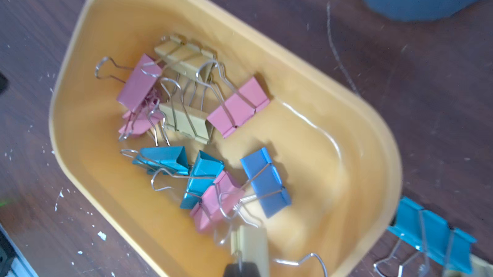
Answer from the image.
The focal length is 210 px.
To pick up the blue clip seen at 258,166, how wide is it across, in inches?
That'd be about 1.0 in.

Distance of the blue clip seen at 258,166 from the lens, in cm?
Roughly 18.3 cm.

